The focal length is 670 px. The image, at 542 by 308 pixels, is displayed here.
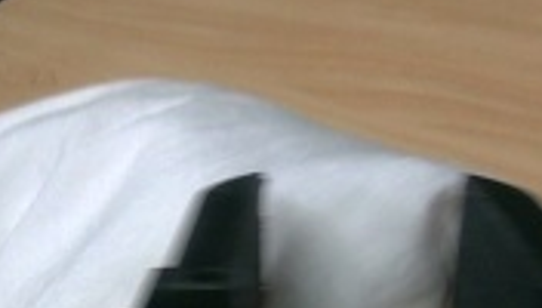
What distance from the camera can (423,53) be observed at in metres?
0.360

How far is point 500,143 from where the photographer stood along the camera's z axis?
0.967ft

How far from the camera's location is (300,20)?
420 millimetres

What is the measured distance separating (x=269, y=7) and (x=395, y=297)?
350mm

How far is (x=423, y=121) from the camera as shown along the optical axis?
0.319m

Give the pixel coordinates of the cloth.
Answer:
(29, 235)

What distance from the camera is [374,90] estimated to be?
0.347 metres

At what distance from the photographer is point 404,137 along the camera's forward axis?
0.313 m

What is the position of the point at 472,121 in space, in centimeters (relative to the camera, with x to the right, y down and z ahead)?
(9.4, -1.5, 31.0)

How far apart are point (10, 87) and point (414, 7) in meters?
0.269

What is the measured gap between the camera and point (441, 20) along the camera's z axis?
1.243 ft

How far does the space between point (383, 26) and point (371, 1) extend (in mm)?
30

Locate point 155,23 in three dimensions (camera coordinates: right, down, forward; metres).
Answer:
(-0.078, -0.089, 0.468)

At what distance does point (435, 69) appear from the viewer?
0.346 meters

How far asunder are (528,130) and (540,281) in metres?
0.238
